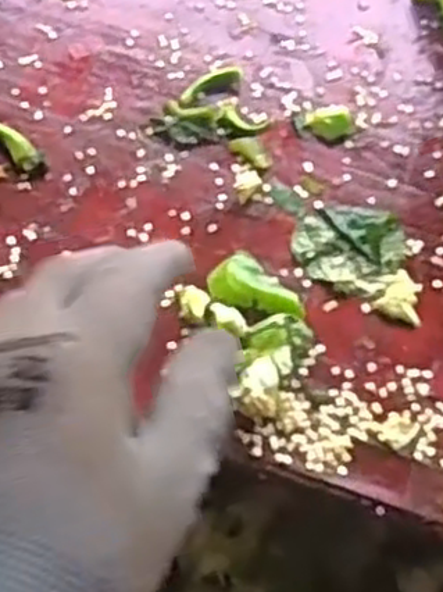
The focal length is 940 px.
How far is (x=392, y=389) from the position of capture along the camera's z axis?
1.512 ft

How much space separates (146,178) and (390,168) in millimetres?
133

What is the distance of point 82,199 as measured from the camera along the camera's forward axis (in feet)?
1.612

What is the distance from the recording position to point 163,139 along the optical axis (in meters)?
0.506

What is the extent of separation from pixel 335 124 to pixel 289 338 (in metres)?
0.136

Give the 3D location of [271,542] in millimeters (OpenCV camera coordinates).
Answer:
(27, 134, 535)

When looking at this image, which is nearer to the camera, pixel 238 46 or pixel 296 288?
pixel 296 288

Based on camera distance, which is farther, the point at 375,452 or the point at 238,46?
the point at 238,46

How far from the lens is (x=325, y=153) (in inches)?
20.10

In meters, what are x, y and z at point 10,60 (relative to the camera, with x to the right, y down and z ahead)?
(-0.121, -0.135, 0.522)

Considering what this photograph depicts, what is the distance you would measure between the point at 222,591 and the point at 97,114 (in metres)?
0.266

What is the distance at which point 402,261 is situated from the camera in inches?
19.21

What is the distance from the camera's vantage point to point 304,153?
51.0 centimetres

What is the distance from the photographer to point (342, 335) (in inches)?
18.54

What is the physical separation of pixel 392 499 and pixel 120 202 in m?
0.198

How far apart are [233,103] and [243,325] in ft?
0.461

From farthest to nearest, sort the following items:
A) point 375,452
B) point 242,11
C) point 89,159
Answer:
point 242,11 → point 89,159 → point 375,452

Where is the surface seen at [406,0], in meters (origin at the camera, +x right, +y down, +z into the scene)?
(0.112, -0.179, 0.558)

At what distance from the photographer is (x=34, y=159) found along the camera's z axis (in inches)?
19.37

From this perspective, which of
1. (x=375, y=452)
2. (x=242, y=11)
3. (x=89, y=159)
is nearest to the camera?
(x=375, y=452)

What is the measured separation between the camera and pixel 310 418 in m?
0.451

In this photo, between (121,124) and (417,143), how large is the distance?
0.537ft
